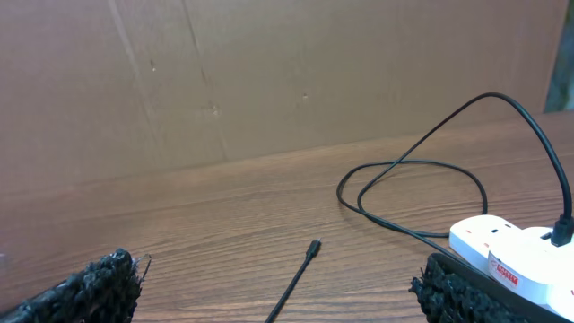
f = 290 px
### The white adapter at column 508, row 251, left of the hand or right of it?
That's right.

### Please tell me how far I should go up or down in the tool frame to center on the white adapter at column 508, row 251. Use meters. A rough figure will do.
Go 0.10 m down.

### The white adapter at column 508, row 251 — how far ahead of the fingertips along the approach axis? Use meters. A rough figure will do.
Estimated 0.12 m.

